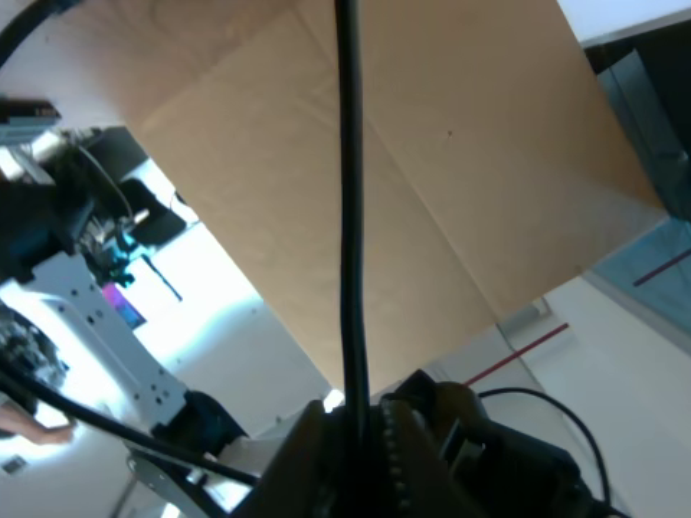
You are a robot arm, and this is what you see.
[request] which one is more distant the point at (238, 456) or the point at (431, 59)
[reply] The point at (431, 59)
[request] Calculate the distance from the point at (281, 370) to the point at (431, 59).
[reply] 256.4 centimeters
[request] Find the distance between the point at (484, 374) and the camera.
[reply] 325.5 centimeters
